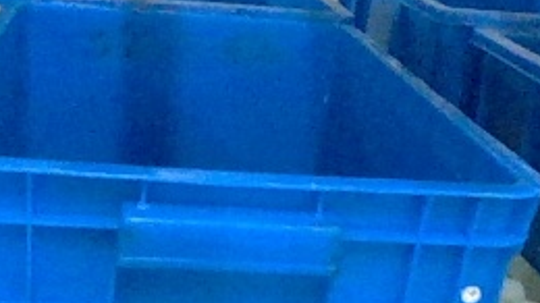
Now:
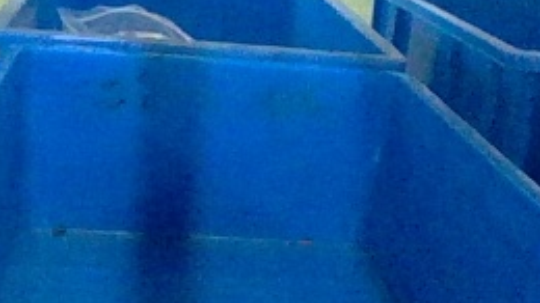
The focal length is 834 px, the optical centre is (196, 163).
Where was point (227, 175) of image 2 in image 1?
[199, 115]
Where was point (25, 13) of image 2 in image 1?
out of view
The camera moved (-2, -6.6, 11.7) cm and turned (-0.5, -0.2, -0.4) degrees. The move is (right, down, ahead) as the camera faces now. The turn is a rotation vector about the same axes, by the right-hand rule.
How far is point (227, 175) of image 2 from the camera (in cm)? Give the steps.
In image 1: (199, 115)
Lens distortion: small
Corrected for the turn = (199, 115) rotated by (0.5, 0.2, 0.4) degrees = (202, 108)
Parallax in y = 108 - 175 = -67 px
Pixels from centre = 108 - 163 = -55 px
Depth = (focal length * move down - pixels from centre * move ahead) / parallax = (834 * (-6.6) - (-55) * 11.7) / (-67) = (-5504.4 - (-643.5)) / (-67) = -4860.9 / (-67) = 72.6 cm
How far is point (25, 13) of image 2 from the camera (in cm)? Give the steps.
In image 1: out of view, so can't triangulate
Depth by eye ≈ 78.0 cm
